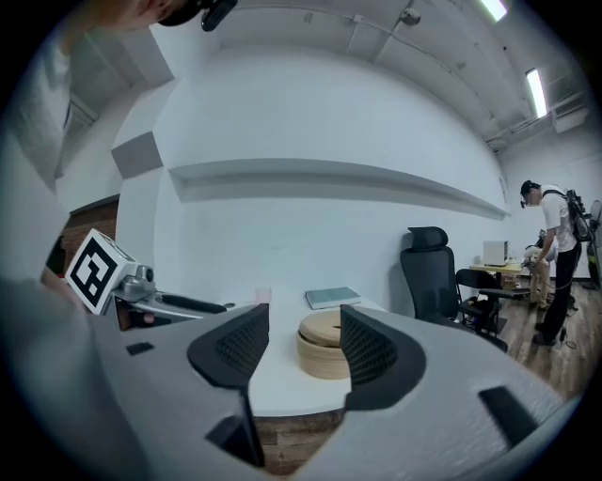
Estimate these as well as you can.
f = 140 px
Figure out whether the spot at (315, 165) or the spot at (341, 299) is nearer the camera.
The spot at (341, 299)
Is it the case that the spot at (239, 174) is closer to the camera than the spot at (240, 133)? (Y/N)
N
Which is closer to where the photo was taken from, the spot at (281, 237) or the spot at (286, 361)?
The spot at (286, 361)
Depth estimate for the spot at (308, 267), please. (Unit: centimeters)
Approx. 79.5 centimeters
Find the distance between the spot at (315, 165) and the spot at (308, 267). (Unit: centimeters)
Approx. 57.4 centimeters
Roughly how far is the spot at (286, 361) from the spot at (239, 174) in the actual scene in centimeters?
Approx. 91.4 centimeters
